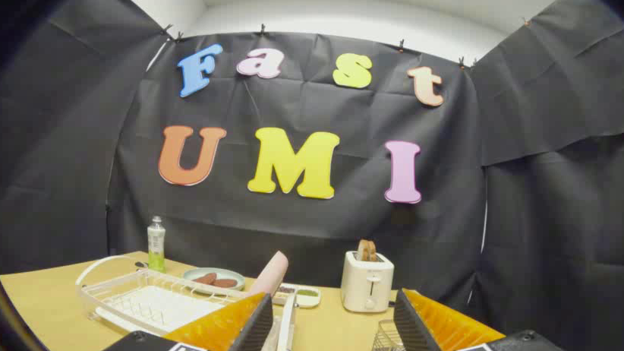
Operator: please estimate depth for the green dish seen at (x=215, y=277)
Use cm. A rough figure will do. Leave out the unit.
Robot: 65
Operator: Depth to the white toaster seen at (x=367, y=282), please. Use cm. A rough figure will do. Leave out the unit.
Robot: 54
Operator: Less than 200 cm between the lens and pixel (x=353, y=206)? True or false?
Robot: True
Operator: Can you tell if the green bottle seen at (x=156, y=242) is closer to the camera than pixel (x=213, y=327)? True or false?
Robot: False
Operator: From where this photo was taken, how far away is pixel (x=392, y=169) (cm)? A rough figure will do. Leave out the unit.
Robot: 96
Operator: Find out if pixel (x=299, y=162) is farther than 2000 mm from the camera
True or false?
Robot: False
